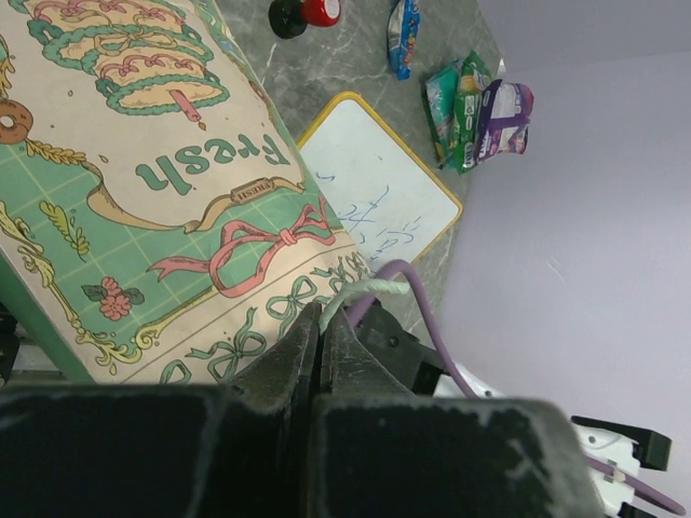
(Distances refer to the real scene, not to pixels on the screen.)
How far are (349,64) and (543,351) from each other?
638mm

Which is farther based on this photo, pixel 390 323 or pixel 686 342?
pixel 686 342

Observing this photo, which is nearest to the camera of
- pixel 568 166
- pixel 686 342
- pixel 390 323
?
pixel 390 323

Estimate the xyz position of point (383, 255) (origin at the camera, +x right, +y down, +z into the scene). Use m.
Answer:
(0.053, -0.009, 0.572)

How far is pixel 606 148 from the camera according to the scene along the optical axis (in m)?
0.846

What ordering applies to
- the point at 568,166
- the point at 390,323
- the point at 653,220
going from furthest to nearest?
the point at 568,166 > the point at 653,220 > the point at 390,323

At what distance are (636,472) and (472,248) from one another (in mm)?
663

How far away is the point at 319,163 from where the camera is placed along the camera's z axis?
0.412 meters

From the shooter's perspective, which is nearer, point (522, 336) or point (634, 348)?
point (634, 348)

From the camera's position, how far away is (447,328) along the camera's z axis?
955mm

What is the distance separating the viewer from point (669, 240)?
74.5 centimetres

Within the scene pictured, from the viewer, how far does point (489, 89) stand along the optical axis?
67.3 cm

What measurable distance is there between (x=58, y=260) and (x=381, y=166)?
1.124 ft

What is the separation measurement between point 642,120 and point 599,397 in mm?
541

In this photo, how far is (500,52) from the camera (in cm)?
96.6

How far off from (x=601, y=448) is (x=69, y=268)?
38.6 centimetres

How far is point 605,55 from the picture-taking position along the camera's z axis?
87.6 centimetres

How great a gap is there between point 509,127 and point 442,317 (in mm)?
441

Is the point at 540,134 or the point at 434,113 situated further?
the point at 540,134

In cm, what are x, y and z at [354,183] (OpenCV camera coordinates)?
(1.1, -8.4, 45.6)

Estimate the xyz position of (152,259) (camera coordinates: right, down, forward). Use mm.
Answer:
(-83, -1, 183)

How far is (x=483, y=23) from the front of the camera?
873mm

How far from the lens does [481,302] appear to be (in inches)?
36.30
